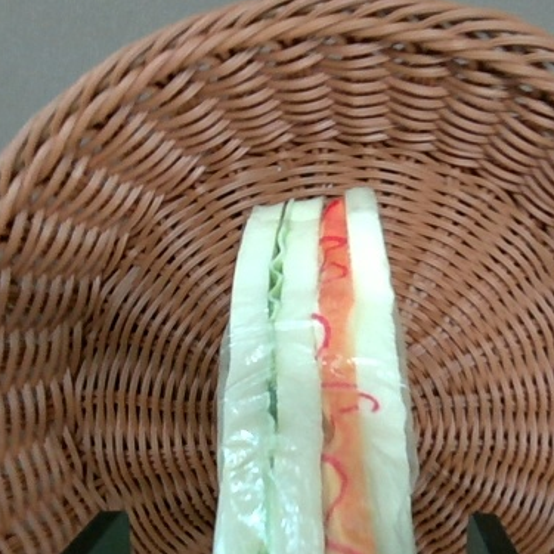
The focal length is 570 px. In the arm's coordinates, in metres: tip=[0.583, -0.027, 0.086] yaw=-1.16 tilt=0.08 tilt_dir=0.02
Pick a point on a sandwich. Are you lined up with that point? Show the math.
Sandwich: at (316, 448)
Where the gripper would land: (302, 522)
Error right in the image ≈ 0.005 m
Error up in the image ≈ 0.027 m
Image right, in the arm's axes = (cos(yaw), sin(yaw)) = (cos(-1.16), sin(-1.16)) = (0.399, -0.917)
Image up, in the arm's axes = (-sin(yaw), cos(yaw)) = (0.917, 0.399)
Move = error right × image right + error up × image up = 0.005 × (0.399, -0.917) + 0.027 × (0.917, 0.399) = (0.027, 0.006) m
Goal = tip + move = (0.583, -0.027) + (0.027, 0.006) = (0.610, -0.021) m
Length of the move = √(0.027² + 0.006²) = 0.028 m
Lined up (within 0.02 m)? 0.028 ≥ 0.02, so no
